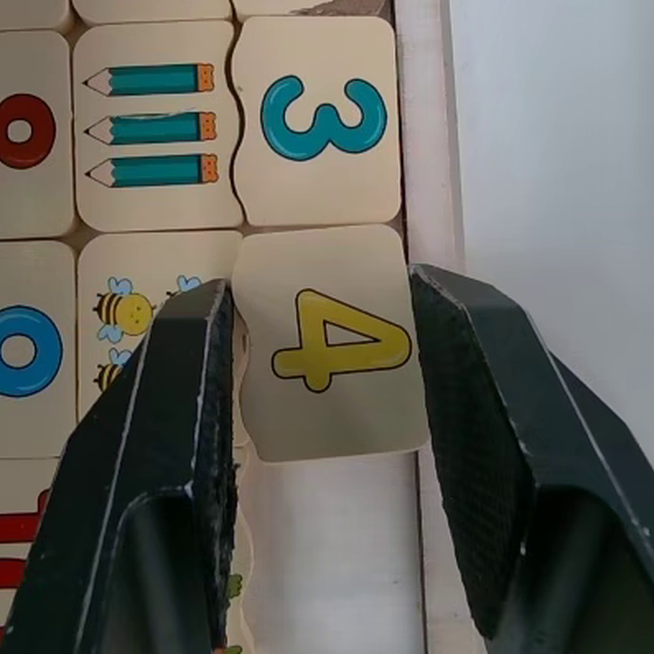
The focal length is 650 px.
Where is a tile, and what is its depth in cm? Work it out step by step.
Pixel: (313, 78)
Edge pixels: (315, 19), (318, 225)
Size in pixels = sqrt((318 - 315)^2 + (225 - 19)^2) = 206 px
True size ≈ 3.5 cm
Depth = focal length * true size / size in pixels = 650 * 3.5 / 206 = 11.0 cm
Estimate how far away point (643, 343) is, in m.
0.112
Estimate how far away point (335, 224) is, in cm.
10.9
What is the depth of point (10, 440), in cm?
10.6
